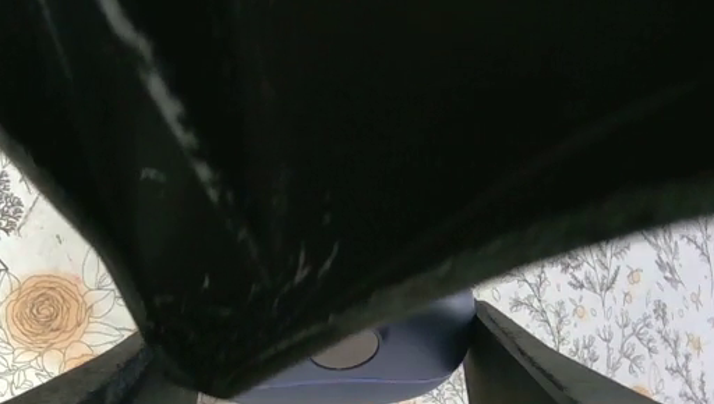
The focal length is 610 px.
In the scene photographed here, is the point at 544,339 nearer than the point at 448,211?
No

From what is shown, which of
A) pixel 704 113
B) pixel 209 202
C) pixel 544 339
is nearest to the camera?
pixel 704 113

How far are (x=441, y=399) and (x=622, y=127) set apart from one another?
1.255 feet

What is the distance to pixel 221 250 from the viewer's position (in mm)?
66

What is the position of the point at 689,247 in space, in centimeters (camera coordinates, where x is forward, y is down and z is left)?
(53.6, 4.0, -29.1)

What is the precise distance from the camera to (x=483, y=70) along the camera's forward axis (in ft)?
0.149

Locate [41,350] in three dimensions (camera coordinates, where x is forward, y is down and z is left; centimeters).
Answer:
(29.7, 7.6, 16.2)

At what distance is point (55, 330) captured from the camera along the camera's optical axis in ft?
0.990

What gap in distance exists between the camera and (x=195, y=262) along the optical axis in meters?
0.069

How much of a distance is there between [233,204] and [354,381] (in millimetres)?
76

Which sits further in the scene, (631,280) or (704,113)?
(631,280)

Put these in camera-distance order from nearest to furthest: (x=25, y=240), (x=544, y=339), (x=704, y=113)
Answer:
1. (x=704, y=113)
2. (x=25, y=240)
3. (x=544, y=339)

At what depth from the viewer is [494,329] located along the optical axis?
0.119m

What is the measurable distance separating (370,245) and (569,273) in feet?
1.457

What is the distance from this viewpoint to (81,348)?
1.003ft

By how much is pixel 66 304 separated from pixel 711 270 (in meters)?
0.526

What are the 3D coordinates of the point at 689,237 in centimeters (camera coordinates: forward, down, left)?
(53.8, 3.2, -29.2)

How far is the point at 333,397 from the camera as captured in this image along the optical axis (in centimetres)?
13.3

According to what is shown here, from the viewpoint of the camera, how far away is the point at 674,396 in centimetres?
49.7

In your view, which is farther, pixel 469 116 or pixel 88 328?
pixel 88 328

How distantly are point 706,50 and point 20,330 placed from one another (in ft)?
1.078

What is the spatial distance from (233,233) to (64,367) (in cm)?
28.6

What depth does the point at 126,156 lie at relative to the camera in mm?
61
